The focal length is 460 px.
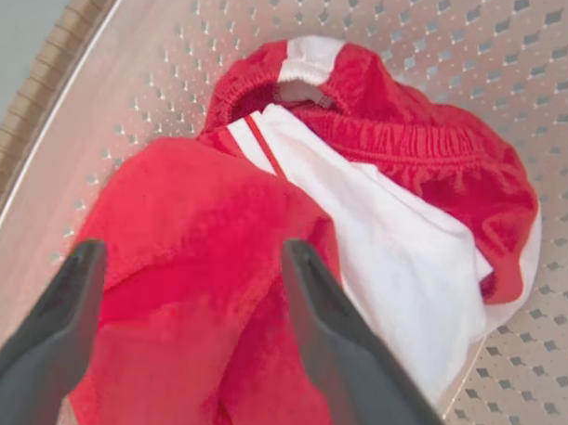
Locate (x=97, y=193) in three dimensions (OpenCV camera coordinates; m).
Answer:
(-0.087, -0.009, 0.201)

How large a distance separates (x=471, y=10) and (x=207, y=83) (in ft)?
0.406

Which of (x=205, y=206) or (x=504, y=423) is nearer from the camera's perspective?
(x=205, y=206)

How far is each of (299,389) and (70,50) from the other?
153 millimetres

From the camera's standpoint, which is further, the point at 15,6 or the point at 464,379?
the point at 15,6

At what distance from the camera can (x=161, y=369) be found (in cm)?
17.2

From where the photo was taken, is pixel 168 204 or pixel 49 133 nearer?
pixel 49 133

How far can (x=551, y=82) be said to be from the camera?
0.211 m

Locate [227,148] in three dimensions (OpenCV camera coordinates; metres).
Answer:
(-0.026, -0.030, 0.208)

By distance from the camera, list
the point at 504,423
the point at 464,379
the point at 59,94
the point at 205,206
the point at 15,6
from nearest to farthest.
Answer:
1. the point at 59,94
2. the point at 205,206
3. the point at 504,423
4. the point at 464,379
5. the point at 15,6

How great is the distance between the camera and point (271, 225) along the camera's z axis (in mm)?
182

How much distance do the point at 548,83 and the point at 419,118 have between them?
0.052 metres

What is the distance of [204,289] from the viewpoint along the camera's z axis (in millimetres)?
177

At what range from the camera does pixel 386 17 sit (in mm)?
218

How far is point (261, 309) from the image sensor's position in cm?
18.1

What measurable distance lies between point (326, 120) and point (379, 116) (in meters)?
0.025

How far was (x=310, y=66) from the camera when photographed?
226 mm

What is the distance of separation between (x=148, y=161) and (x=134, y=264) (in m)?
0.047

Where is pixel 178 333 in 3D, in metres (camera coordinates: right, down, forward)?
(-0.041, 0.048, 0.173)

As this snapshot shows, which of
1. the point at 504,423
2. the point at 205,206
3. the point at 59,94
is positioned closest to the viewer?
the point at 59,94

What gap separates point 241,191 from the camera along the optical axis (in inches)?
7.27

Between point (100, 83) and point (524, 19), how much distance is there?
0.552 ft

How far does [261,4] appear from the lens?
21.9 centimetres
